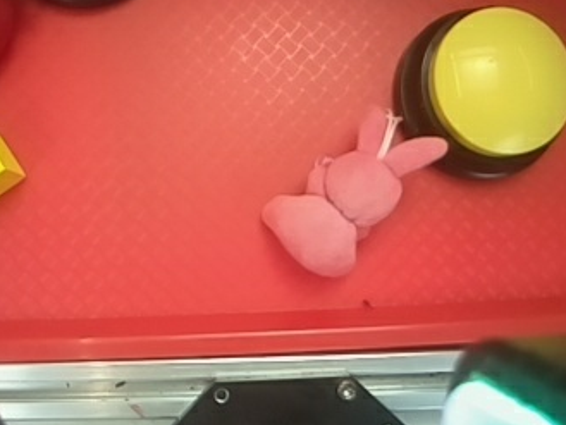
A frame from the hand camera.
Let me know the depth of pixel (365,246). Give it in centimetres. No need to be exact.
29 cm.

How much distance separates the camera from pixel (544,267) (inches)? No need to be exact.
12 in.

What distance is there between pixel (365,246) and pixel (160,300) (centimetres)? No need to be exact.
11 cm.

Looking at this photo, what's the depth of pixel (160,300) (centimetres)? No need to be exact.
28 cm.

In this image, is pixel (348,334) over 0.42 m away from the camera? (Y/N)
N.

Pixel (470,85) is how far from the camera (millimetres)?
270 mm.

